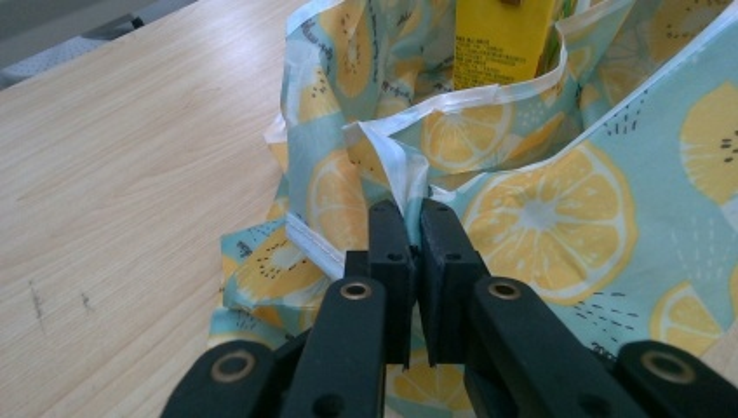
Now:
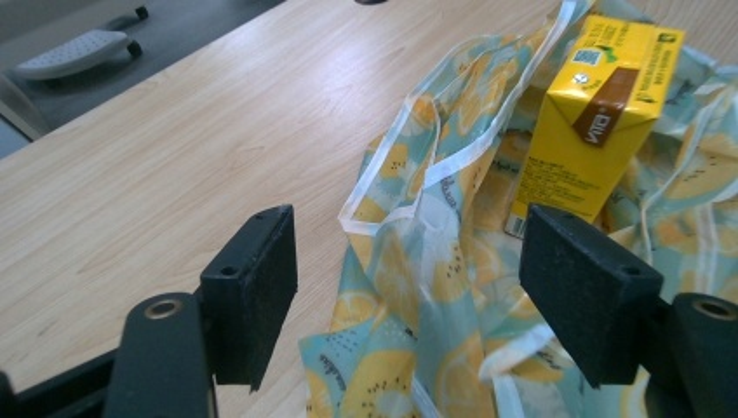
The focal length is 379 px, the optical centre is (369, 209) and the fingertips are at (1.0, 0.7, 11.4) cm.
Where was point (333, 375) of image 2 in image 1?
[246, 255]
